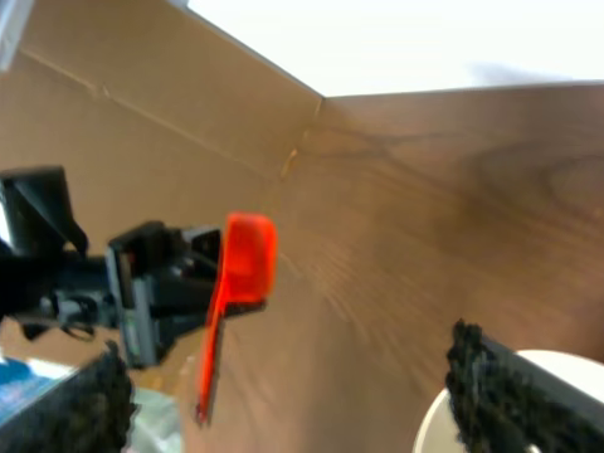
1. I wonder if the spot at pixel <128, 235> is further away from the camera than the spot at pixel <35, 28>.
nope
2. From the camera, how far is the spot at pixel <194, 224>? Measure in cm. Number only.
91
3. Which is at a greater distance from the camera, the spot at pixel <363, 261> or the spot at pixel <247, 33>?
spot at pixel <247, 33>
